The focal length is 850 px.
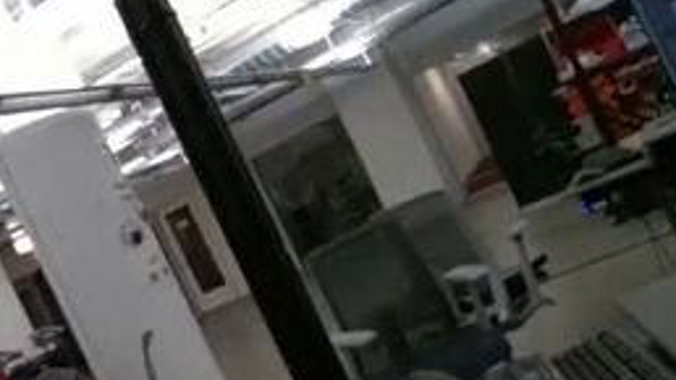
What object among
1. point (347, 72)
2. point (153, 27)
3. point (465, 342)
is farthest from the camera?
point (347, 72)

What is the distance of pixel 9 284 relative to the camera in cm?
512.8

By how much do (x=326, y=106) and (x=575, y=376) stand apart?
393.6 cm

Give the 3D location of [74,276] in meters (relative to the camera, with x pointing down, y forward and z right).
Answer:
(0.384, 3.676, -1.179)

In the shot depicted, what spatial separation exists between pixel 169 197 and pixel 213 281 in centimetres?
54.4

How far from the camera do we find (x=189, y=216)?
190.12 inches

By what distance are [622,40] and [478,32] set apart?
773 millimetres

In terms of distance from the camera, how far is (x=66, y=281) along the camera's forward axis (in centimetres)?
364.7

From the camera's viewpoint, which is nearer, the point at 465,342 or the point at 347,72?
the point at 465,342

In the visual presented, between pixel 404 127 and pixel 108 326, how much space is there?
7.792 ft

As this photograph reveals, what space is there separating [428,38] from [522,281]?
6.679ft

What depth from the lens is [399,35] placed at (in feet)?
17.507

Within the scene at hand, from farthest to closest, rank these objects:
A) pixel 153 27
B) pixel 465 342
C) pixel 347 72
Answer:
pixel 347 72 > pixel 465 342 > pixel 153 27

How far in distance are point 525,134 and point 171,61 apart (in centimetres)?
464.3

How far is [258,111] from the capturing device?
17.098ft

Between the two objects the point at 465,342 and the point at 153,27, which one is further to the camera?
the point at 465,342

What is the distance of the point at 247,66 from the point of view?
518.9 cm

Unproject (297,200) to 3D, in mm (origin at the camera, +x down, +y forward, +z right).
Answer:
(65, 5147, -259)

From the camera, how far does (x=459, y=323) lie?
3.551 meters

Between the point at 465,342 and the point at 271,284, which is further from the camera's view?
the point at 465,342

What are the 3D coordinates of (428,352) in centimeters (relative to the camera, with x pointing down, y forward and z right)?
(63.8, 342.6, 33.7)

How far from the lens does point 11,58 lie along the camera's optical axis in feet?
13.448

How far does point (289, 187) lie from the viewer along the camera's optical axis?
16.914 feet
